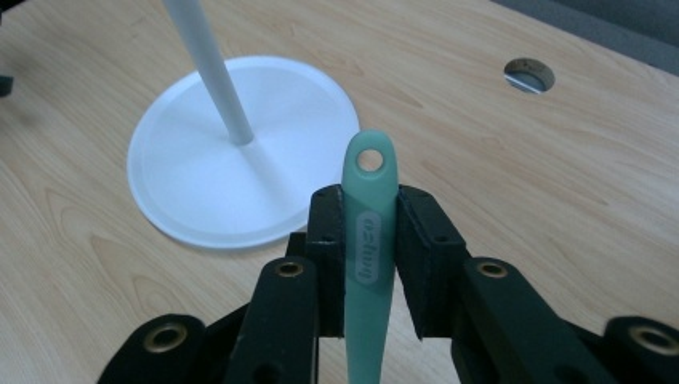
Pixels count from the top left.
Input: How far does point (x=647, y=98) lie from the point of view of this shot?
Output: 332 millimeters
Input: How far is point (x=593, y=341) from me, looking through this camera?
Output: 61 millimeters
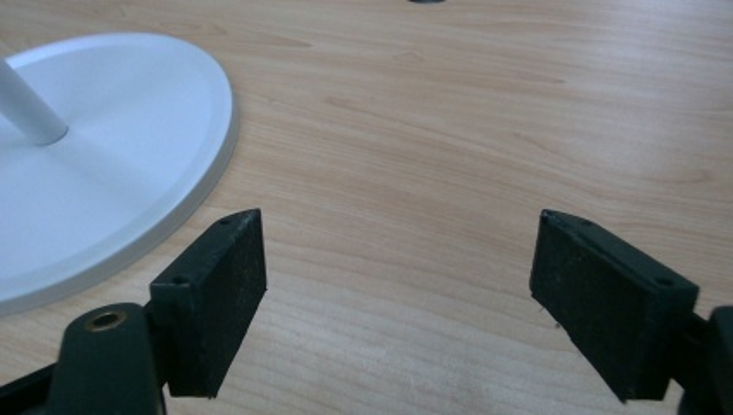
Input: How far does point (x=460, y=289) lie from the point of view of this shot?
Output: 165 millimeters
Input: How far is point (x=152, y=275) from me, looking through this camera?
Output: 175 millimeters
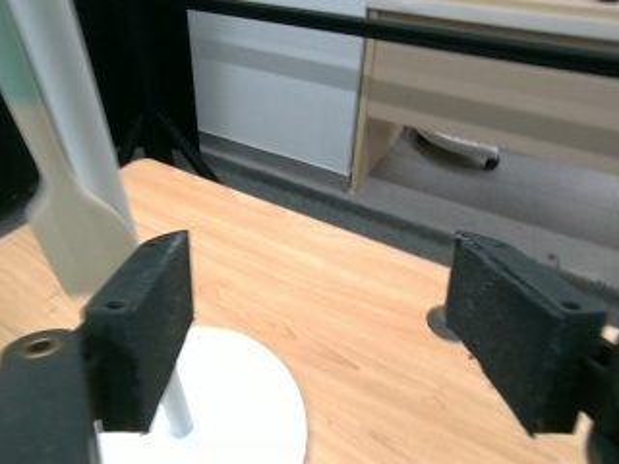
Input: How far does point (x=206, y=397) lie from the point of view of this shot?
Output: 370 millimeters
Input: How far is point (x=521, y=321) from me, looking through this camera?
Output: 77 millimeters
